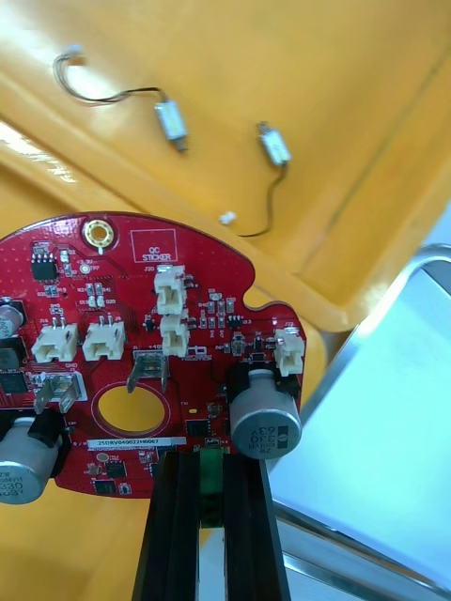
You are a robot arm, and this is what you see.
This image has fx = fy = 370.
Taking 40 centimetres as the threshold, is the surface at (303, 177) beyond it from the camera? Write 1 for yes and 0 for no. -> 0
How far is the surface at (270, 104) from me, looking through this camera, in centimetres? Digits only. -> 23.1
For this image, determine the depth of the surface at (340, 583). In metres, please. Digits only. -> 0.311
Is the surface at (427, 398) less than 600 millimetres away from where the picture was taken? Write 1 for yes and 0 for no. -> 1
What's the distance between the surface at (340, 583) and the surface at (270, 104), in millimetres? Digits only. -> 383
